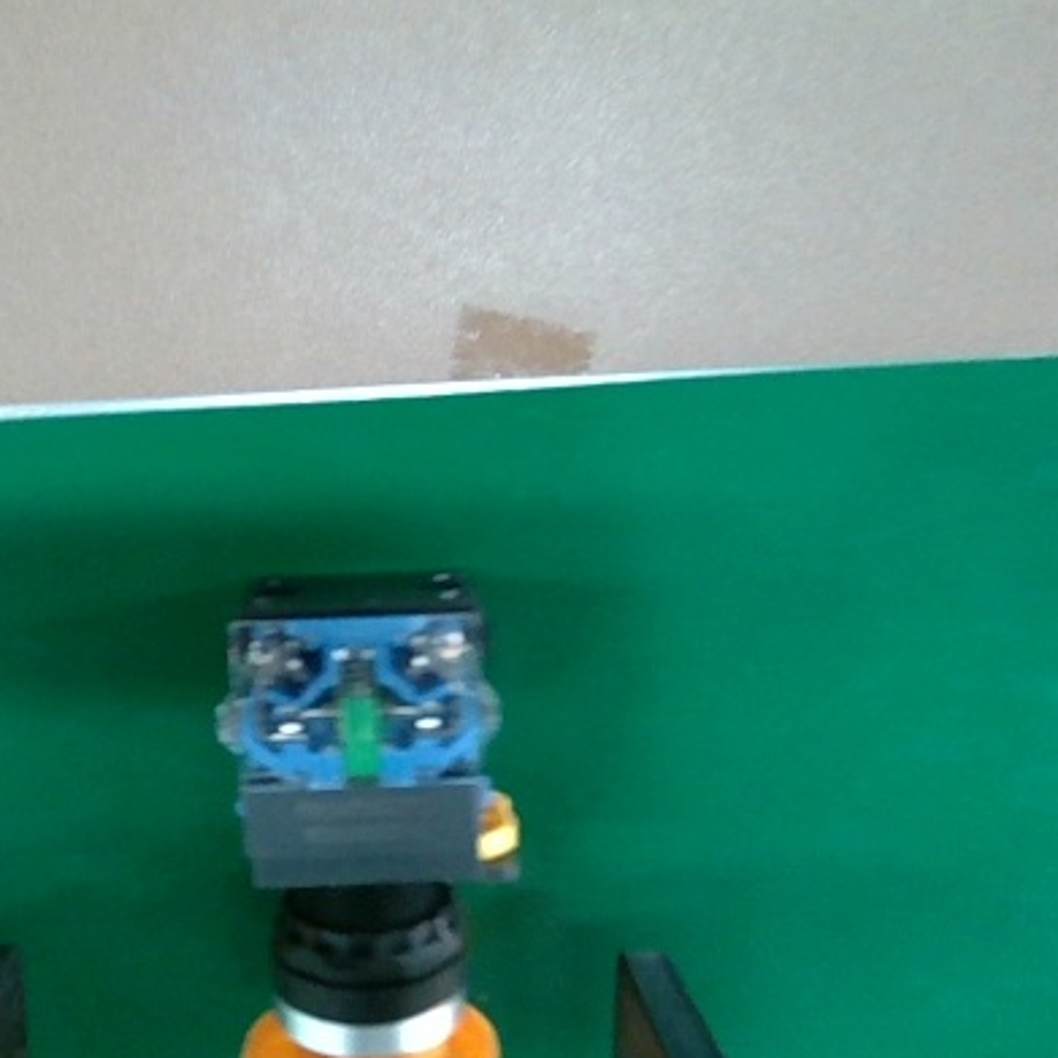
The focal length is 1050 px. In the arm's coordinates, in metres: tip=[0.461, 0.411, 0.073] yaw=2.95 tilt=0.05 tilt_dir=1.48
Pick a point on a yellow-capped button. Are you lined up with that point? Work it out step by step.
Yellow-capped button: pixel (361, 842)
Spot straight below the gripper: (330, 983)
Gap right in the picture ≈ 0.005 m
Gap up in the picture ≈ 0.030 m
Picture right, in the arm's axes = (cos(yaw), sin(yaw)) = (cos(2.95), sin(2.95)) = (-0.982, 0.190)
Picture up, in the arm's axes = (-sin(yaw), cos(yaw)) = (-0.190, -0.982)
Move = gap right × picture right + gap up × picture up = 0.005 × (-0.982, 0.190) + 0.030 × (-0.190, -0.982) = (-0.011, -0.029) m
Goal = tip + move = (0.461, 0.411) + (-0.011, -0.029) = (0.450, 0.382) m
Distance to move = √((-0.011)² + (-0.029)²) = 0.031 m
Lined up (within 0.02 m)? 0.031 ≥ 0.02, so no
